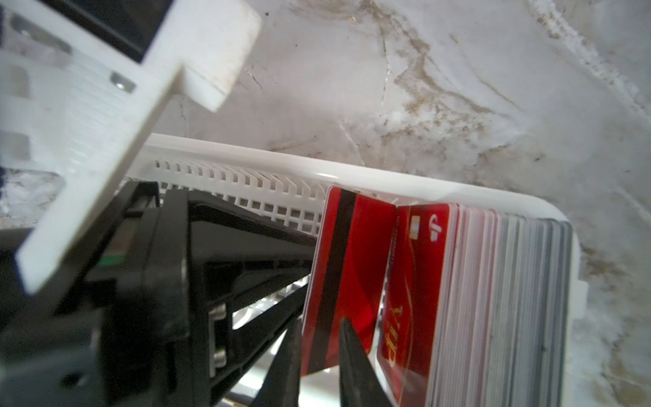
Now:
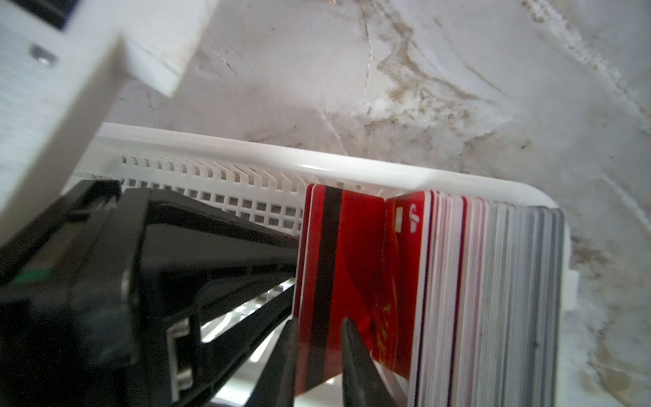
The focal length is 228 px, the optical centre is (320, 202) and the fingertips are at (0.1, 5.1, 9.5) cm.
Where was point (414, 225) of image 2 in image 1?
[435, 234]
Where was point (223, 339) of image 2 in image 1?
[249, 327]
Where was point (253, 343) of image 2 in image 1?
[276, 331]
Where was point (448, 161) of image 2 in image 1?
[461, 172]
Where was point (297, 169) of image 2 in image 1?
[317, 178]
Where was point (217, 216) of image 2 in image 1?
[246, 216]
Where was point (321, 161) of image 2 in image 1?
[340, 171]
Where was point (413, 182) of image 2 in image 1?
[429, 193]
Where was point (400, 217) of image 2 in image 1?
[417, 225]
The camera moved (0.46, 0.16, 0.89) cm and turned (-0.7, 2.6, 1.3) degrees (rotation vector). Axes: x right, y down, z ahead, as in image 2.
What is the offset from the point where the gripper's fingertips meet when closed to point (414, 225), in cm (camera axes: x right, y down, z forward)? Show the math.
Same point in image 1: (435, 234)
Lens distortion: small
Corrected for the turn = (435, 234) rotated by (0.7, -2.6, -1.3) degrees = (423, 228)
Shift in x = 423 - 414 = 9 px, too small to triangulate
Depth by eye: about 8.2 cm
Right of the camera = (x - centre x) * depth / focal length = (414 - 320) * 8.2 / 228 = 3.4 cm
Down from the camera = (y - centre y) * depth / focal length = (225 - 202) * 8.2 / 228 = 0.8 cm
Offset = (right, down, depth) - fingertips = (3.4, 0.8, 8.2) - (0.1, 5.1, 9.5) = (3.3, -4.3, -1.3) cm
Would the fingertips close on that exact spot? no
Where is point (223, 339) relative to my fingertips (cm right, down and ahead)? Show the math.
Same point in image 1: (249, 327)
Lens distortion: small
Corrected for the turn = (249, 327) rotated by (0.7, -2.6, -1.3) degrees = (241, 327)
Shift in x = 241 - 223 = 18 px
Pixels from centre = 241 - 320 = -79 px
Depth = (focal length * move right - pixels from centre * move ahead) / shift = (228 * 0.46 - (-79) * 0.89) / 18 = (104.88 - (-70.31)) / 18 = 175.19 / 18 = 9.7 cm
Right of the camera: about -4.1 cm
Down from the camera: about 5.4 cm
Offset = (right, down, depth) - fingertips = (-4.1, 5.4, 9.7) - (0.1, 5.1, 9.5) = (-4.2, 0.3, 0.2) cm
Would the fingertips close on that exact spot? maybe
